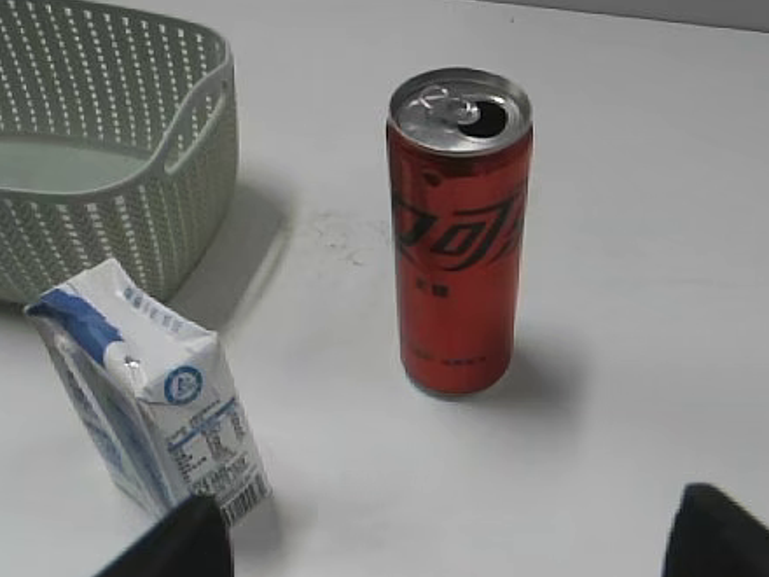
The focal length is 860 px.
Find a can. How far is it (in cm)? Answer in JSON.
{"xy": [460, 121], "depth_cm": 31.5}
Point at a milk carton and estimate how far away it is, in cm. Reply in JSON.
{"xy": [145, 375], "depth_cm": 28.3}
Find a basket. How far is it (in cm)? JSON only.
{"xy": [67, 126], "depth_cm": 51.2}
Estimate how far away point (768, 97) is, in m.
0.580
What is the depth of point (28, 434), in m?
0.393
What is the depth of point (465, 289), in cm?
35.2
